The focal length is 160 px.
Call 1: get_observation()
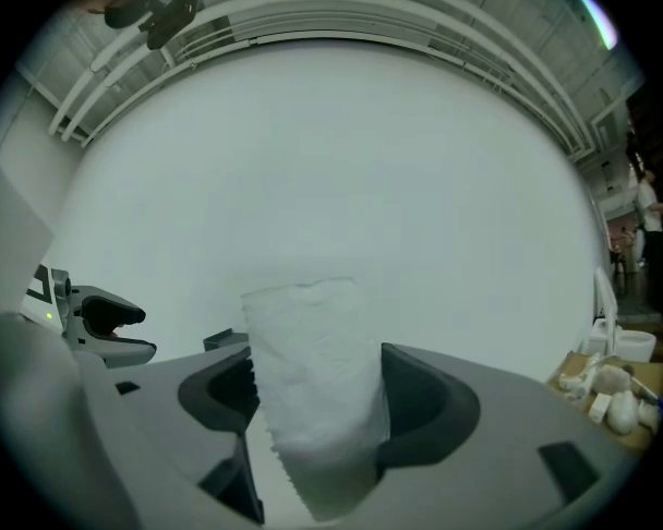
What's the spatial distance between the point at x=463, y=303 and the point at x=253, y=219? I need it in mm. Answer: roughly 458 mm
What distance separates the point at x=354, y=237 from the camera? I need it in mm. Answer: roughly 295 mm
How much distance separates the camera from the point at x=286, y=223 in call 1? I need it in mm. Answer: roughly 294 mm
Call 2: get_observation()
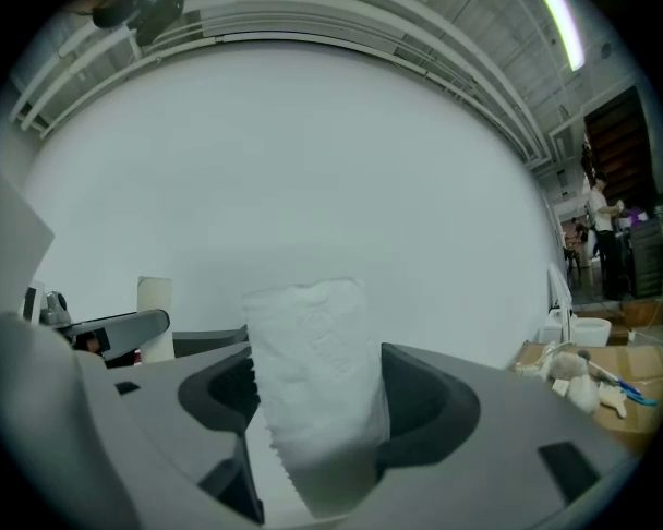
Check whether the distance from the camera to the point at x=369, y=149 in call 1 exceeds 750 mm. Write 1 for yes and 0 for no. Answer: 0
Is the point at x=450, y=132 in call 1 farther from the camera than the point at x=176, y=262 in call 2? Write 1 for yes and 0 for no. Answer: 1
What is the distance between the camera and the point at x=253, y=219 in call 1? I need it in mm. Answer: roughly 293 mm
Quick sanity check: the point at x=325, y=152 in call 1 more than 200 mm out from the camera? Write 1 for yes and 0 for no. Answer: 1
